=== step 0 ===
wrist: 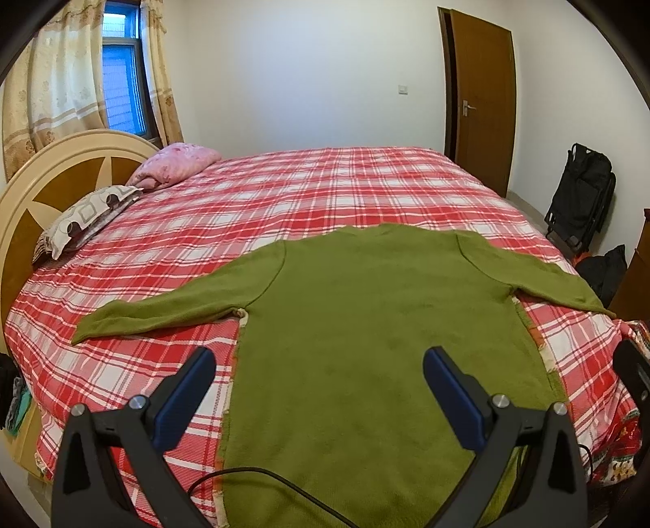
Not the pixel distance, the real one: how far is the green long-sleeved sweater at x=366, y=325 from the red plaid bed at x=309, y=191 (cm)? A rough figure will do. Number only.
53

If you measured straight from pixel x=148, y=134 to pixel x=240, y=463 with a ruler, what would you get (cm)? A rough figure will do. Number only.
219

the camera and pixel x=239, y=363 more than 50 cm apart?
No

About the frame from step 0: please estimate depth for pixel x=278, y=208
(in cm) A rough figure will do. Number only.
65

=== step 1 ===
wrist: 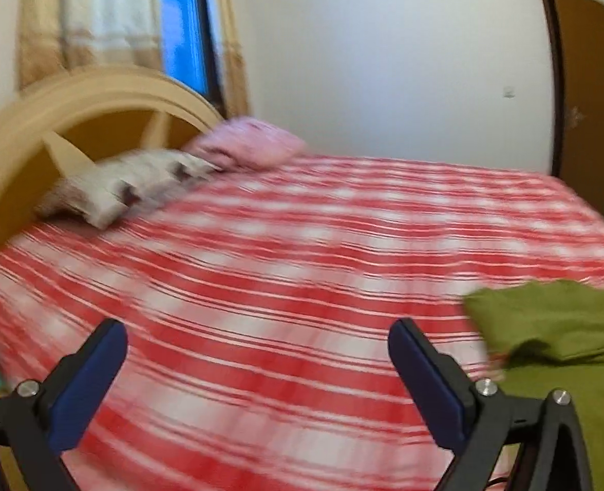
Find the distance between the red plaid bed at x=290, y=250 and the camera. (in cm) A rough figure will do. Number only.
68

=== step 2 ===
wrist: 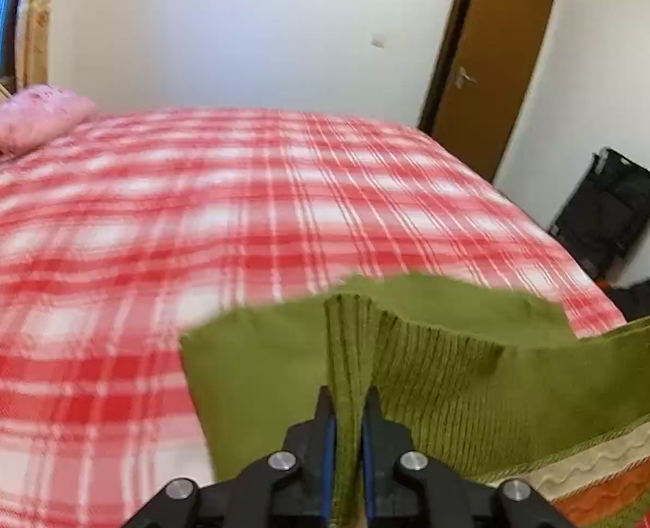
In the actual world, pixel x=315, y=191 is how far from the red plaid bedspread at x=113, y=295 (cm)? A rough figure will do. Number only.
38

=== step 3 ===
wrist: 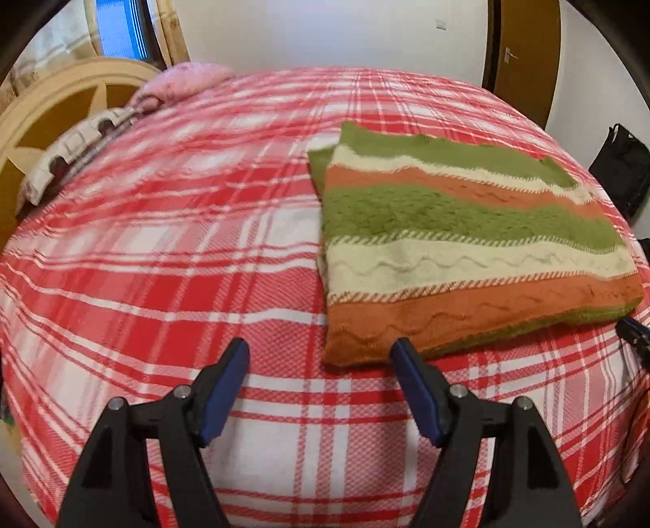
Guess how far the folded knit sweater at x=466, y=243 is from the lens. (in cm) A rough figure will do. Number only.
15

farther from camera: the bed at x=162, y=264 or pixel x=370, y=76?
pixel x=370, y=76

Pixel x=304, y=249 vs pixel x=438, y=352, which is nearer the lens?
pixel x=438, y=352

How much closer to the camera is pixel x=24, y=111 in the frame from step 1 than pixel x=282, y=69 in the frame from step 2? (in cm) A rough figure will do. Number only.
118

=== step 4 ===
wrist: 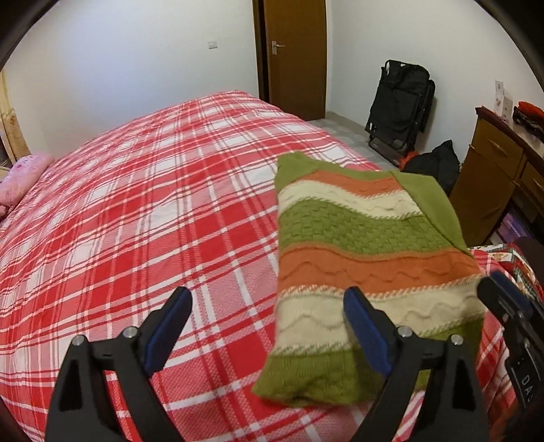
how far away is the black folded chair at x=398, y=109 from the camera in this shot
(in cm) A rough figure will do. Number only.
124

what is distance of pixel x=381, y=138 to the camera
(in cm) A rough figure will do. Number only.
155

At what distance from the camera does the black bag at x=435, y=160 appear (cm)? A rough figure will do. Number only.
105

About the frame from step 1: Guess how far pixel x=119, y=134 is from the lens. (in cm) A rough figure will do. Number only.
111

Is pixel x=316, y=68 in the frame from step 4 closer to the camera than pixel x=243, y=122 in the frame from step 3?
No

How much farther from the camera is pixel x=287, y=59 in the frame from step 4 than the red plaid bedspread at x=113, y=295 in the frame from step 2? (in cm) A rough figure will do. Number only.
133

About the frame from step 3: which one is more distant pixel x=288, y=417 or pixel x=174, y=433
pixel x=288, y=417

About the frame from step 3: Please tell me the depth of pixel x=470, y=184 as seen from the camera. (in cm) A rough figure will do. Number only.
19

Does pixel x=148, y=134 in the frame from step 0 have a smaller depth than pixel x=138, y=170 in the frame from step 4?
No

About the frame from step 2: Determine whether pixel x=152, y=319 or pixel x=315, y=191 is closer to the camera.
pixel x=152, y=319

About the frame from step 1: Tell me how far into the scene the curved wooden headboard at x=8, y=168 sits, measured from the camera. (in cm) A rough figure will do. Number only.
67

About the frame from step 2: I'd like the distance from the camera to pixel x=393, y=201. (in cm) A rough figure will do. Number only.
60

